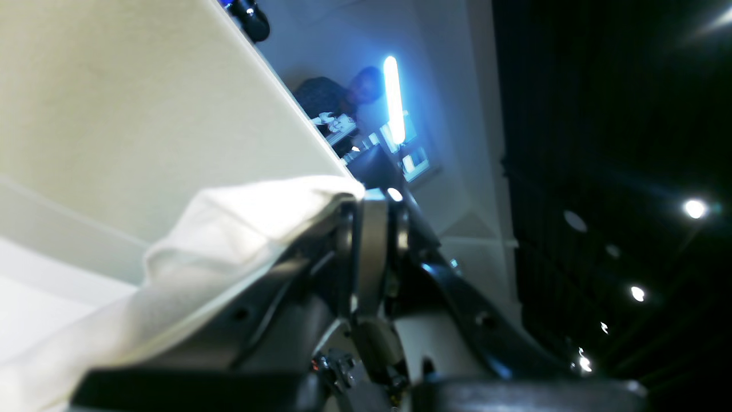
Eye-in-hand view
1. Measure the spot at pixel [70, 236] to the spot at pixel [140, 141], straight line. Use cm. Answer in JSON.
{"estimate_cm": 19.3}
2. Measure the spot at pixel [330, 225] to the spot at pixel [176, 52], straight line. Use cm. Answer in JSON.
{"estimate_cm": 37.9}
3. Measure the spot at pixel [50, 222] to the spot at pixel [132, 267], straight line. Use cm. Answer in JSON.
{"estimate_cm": 13.0}
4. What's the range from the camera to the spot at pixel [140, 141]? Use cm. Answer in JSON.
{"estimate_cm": 39.5}
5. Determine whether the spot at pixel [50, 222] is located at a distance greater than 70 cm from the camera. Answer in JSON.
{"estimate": false}
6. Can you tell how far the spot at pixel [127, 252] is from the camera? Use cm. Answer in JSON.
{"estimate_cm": 48.9}
